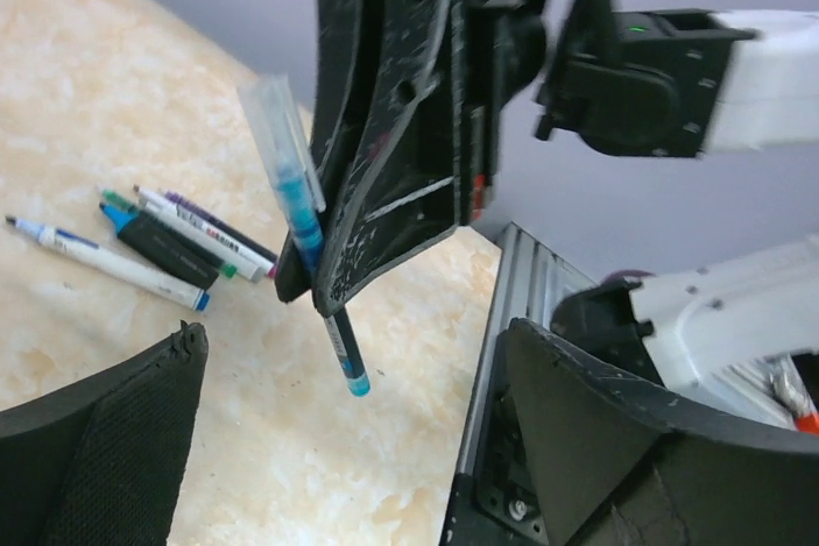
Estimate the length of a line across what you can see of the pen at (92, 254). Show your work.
True size ≈ 14.1 cm
Opposite edges: (5, 217), (206, 303)
Size in the image = √((206 − 5)² + (303 − 217)²) = 219 px
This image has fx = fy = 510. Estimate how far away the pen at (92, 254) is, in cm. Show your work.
Distance from the camera = focal length × true size / size in the image = 510 × 14.1 / 219 = 32.8 cm
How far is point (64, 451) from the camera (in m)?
0.074
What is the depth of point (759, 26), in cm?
23.6
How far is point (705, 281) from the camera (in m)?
0.326
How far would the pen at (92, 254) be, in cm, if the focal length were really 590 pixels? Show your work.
Distance from the camera = focal length × true size / size in the image = 590 × 14.1 / 219 = 38.0 cm
